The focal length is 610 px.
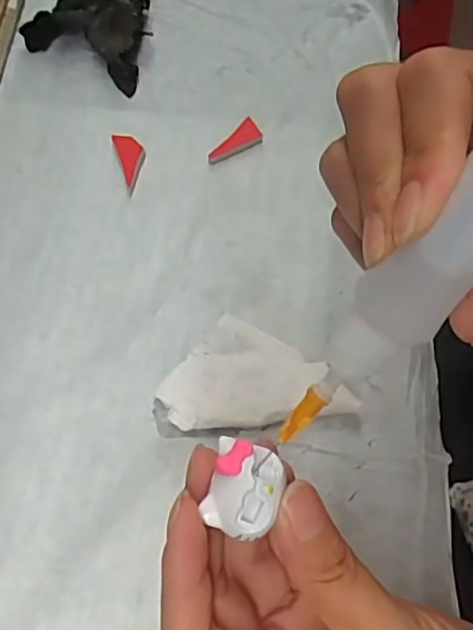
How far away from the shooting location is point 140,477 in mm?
264

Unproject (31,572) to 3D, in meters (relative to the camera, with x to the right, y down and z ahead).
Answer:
(-0.081, 0.102, 0.252)

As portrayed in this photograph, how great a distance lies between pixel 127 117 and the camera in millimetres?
357

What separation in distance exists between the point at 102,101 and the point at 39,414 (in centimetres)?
19.2

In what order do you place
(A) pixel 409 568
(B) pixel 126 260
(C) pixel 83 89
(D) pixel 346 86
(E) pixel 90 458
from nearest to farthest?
(D) pixel 346 86, (A) pixel 409 568, (E) pixel 90 458, (B) pixel 126 260, (C) pixel 83 89

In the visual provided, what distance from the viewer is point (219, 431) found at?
268mm

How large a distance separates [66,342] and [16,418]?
1.59 inches

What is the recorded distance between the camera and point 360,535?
0.823ft

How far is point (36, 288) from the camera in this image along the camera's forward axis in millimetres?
310

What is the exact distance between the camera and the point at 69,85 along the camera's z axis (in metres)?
0.37

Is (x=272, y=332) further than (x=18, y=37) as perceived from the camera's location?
No

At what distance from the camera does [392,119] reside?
0.471 ft

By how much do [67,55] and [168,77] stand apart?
0.07 m

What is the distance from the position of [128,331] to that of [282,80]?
0.596 ft

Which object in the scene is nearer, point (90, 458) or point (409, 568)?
point (409, 568)

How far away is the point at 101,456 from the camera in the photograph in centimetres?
27.0

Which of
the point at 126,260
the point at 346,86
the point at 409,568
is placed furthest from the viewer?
the point at 126,260

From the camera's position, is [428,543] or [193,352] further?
[193,352]

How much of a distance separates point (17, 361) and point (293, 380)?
5.13 inches

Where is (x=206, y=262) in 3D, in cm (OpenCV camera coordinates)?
(-1.5, -2.7, 30.8)

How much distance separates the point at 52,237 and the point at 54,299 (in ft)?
0.12

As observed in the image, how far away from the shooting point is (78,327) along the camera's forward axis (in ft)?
0.98

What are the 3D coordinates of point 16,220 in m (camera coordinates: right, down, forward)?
(-0.117, -0.051, 0.328)
